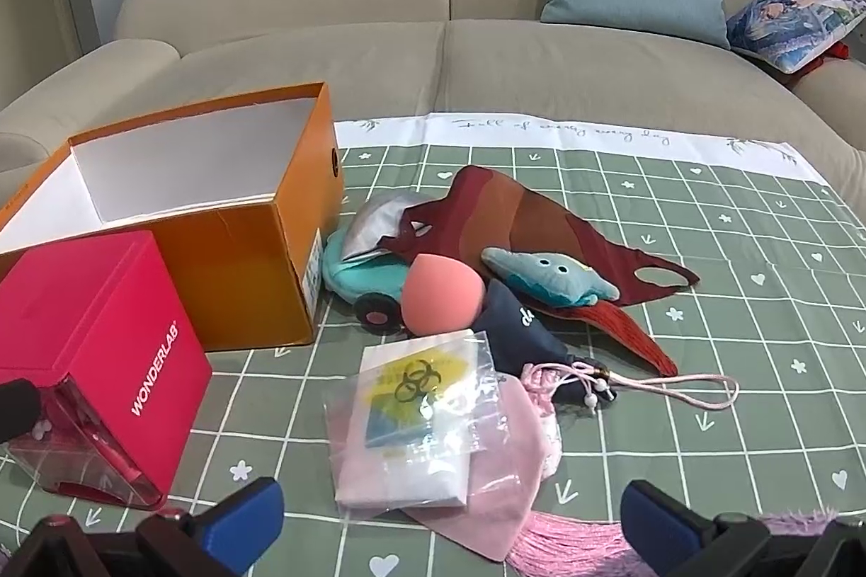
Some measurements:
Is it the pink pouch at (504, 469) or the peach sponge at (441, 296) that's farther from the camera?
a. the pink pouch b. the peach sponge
b. the peach sponge

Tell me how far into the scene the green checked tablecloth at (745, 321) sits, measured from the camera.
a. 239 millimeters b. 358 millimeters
b. 358 millimeters

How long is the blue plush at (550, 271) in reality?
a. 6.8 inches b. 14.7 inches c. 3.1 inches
c. 3.1 inches

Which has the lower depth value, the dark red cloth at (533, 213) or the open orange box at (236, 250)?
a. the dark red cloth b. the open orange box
b. the open orange box

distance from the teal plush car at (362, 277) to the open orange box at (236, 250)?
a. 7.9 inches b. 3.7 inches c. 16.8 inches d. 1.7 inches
b. 3.7 inches

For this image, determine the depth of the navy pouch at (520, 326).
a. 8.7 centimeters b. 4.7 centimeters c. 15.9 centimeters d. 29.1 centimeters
d. 29.1 centimeters

